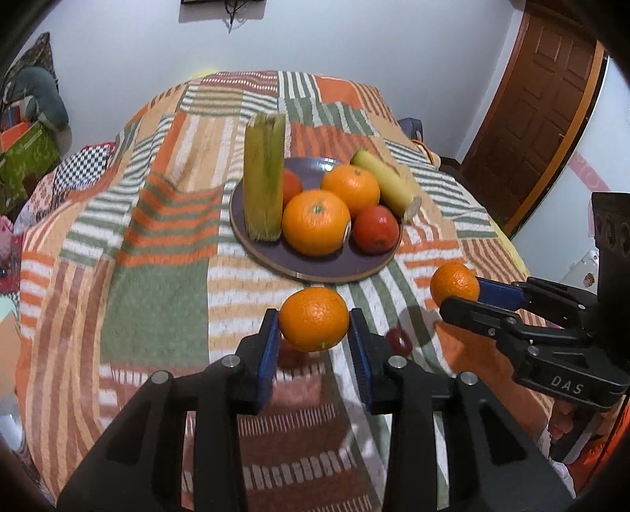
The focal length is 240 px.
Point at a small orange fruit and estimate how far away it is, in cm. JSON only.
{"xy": [314, 319], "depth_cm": 10.3}
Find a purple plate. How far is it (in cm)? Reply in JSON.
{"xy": [349, 265], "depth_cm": 23.2}
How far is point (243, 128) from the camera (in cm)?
37.0
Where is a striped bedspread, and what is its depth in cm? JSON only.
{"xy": [138, 279], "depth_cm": 18.1}
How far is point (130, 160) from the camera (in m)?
0.31
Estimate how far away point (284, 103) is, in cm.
44.6
